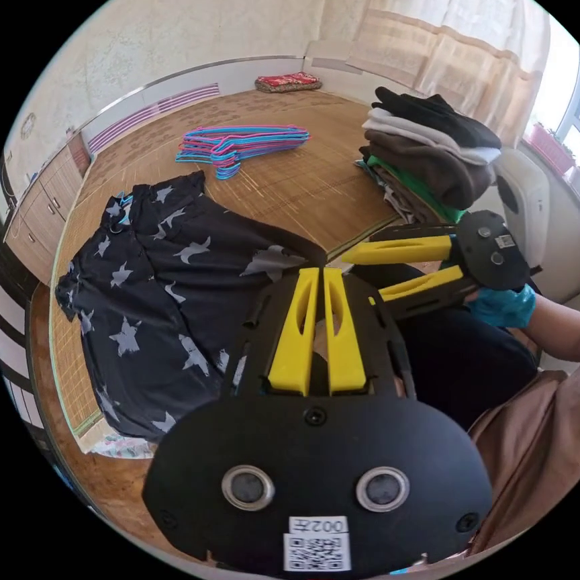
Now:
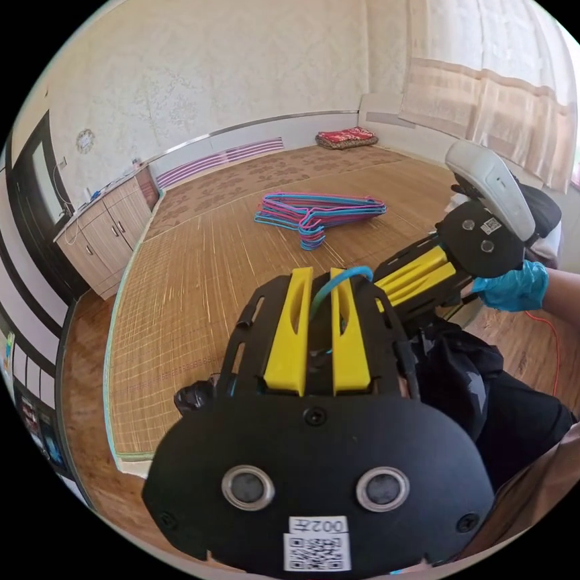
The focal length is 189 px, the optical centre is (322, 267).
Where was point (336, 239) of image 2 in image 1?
[254, 167]
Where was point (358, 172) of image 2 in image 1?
[292, 111]
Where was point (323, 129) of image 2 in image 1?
[264, 74]
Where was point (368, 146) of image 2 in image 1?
[309, 90]
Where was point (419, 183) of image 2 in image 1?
[356, 122]
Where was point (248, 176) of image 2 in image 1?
[178, 123]
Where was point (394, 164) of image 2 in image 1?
[333, 105]
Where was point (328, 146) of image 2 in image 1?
[267, 89]
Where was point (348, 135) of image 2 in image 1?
[289, 79]
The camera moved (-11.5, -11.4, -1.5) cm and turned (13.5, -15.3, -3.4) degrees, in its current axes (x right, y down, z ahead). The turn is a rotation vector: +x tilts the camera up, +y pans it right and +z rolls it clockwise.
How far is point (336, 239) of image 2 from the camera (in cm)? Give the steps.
In image 1: (254, 167)
Lens distortion: too large to triangulate
Depth by eye ≈ 79.5 cm
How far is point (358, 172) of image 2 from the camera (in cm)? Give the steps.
In image 1: (292, 111)
Lens distortion: too large to triangulate
Depth by eye ≈ 141.7 cm
